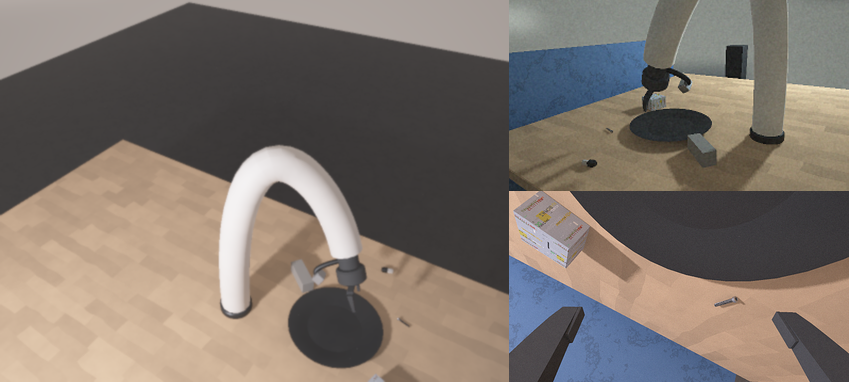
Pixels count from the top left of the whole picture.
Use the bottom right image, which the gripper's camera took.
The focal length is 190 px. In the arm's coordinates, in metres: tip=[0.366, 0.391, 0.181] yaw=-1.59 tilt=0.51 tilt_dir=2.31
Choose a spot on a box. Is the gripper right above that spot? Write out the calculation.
Box: pixel (551, 228)
Where the gripper would land: (722, 206)
Offset right in the image: about -0.173 m
Offset up in the image: about -0.059 m
Image right, in the arm's axes = (cos(yaw), sin(yaw)) = (cos(-1.59), sin(-1.59)) = (-0.019, -1.000)
Image up, in the arm's axes = (-sin(yaw), cos(yaw)) = (1.000, -0.019)
Move = offset right * image right + offset up * image up = -0.173 * (-0.019, -1.000) + (-0.059) * (1.000, -0.019) = (-0.056, 0.174) m
Target = tip + move = (0.366, 0.391) + (-0.056, 0.174) = (0.310, 0.565) m
Distance to move = sqrt((-0.056)^2 + 0.174^2) = 0.183 m
Lined up (within 0.02 m)? 0.183 >= 0.02, so no
